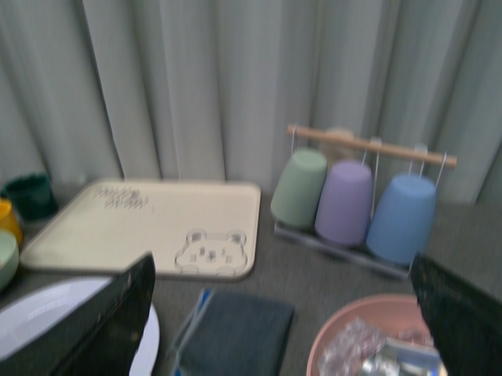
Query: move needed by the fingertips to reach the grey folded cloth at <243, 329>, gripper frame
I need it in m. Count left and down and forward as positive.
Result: 0.018, 0.259, 0.164
